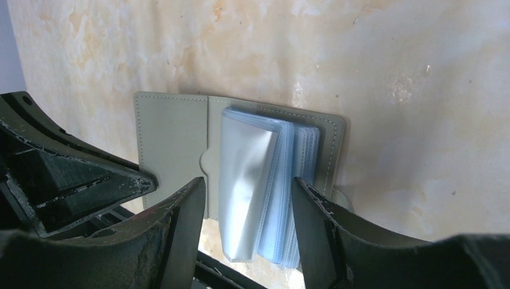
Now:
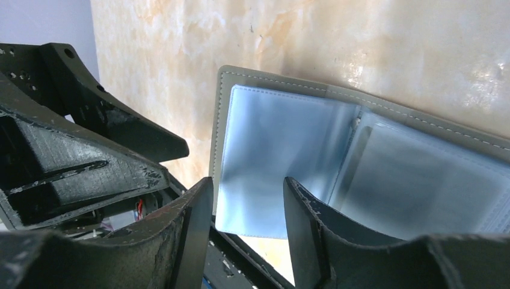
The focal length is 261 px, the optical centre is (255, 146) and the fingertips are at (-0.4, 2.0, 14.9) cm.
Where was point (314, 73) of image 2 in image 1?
[216, 88]
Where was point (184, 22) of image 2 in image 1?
[113, 63]
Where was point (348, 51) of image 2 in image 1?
[234, 68]
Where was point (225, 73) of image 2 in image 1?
[138, 96]
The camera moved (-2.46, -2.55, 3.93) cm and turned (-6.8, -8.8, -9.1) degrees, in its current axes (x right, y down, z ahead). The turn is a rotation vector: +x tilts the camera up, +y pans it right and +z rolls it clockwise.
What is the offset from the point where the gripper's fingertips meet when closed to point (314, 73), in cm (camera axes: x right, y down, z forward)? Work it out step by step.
Same point in image 1: (216, 88)
Lens distortion: small
Without the rotation = (216, 88) rotated by (6.8, 8.8, 9.1) degrees = (268, 53)
Disparity in x = 268 - 314 = -46 px
Pixels from centre = 268 - 255 = 13 px
Depth = (focal length * move right - pixels from centre * move ahead) / disparity = (261 * (-2.46) - 13 * 3.93) / (-46) = (-642.06 - 51.09) / (-46) = -693.15 / (-46) = 15.1 cm
Right of the camera = (x - centre x) * depth / focal length = (314 - 255) * 15.1 / 261 = 3.4 cm
Down from the camera = (y - centre y) * depth / focal length = (73 - 146) * 15.1 / 261 = -4.2 cm
Offset = (right, down, depth) - fingertips = (3.4, -4.2, 15.1) - (-0.4, 2.0, 14.9) = (3.8, -6.2, 0.2) cm
Between the fingers? no
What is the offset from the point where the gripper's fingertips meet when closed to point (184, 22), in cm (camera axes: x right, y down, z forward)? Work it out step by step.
Same point in image 1: (113, 63)
Lens distortion: small
Without the rotation = (113, 63) rotated by (6.8, 8.8, 9.1) degrees = (172, 16)
Disparity in x = 172 - 184 = -12 px
Pixels from centre = 172 - 255 = -83 px
Depth = (focal length * move right - pixels from centre * move ahead) / disparity = (261 * (-2.46) - (-83) * 3.93) / (-12) = (-642.06 - (-326.19)) / (-12) = -315.87 / (-12) = 26.3 cm
Right of the camera = (x - centre x) * depth / focal length = (184 - 255) * 26.3 / 261 = -7.2 cm
Down from the camera = (y - centre y) * depth / focal length = (22 - 146) * 26.3 / 261 = -12.5 cm
Offset = (right, down, depth) - fingertips = (-7.2, -12.5, 26.3) - (-0.4, 2.0, 14.9) = (-6.8, -14.5, 11.4) cm
Between the fingers? no
